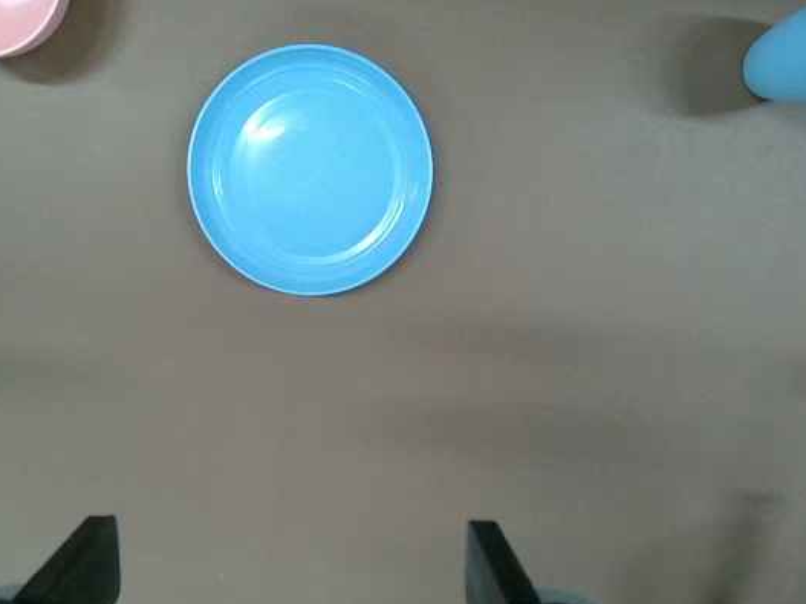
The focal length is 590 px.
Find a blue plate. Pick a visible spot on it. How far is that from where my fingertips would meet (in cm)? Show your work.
Where the fingertips would meet: pixel (298, 534), depth: about 16.4 cm
Blue plate: pixel (311, 152), depth: about 49.2 cm
Ahead = object depth - fingertip depth = 49.2 - 16.4 = 32.8 cm
Right of the fingertips: about -1.1 cm
Down from the fingertips: about -19.8 cm
Total distance = sqrt(ahead^2 + right^2 + down^2) = sqrt(32.8^2 + (-1.1)^2 + (-19.8)^2) = 38.3 cm
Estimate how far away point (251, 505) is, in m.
0.569
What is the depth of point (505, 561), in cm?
12.6
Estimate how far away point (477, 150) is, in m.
0.497
